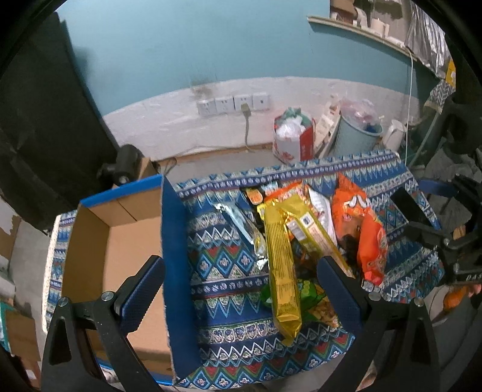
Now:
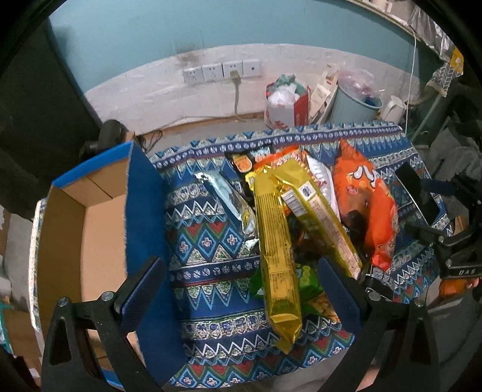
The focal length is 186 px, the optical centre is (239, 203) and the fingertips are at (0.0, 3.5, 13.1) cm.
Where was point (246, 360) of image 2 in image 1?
[255, 362]
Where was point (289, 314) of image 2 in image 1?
[292, 315]
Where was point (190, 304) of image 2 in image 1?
[208, 313]
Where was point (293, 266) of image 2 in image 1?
[295, 280]
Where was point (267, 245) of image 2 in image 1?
[274, 262]
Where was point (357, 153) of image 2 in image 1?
[352, 184]
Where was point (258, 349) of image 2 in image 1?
[266, 353]
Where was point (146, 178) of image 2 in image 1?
[173, 207]
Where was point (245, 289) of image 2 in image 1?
[255, 301]
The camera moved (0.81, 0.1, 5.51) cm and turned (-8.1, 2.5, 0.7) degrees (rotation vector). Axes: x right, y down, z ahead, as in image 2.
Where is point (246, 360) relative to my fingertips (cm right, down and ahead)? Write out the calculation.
Match in image 1: (255, 362)
Lens distortion: too large to triangulate
Estimated depth: about 17.8 cm
Right of the camera: about 0.8 cm
Down from the camera: about 20.6 cm
From the fingertips = (right, down, depth) - fingertips = (0.8, 20.6, 17.8) - (0.0, 3.5, 13.1) = (0.8, 17.1, 4.7) cm
Between the fingers? no
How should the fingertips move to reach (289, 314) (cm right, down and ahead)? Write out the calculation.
Match in image 1: (292, 315)
Lens distortion: too large to triangulate
Estimated depth: about 13.8 cm
Right of the camera: about 4.4 cm
Down from the camera: about 9.8 cm
From the fingertips = (right, down, depth) - fingertips = (4.4, 9.8, 13.8) - (0.0, 3.5, 13.1) = (4.4, 6.3, 0.7) cm
Between the fingers? no
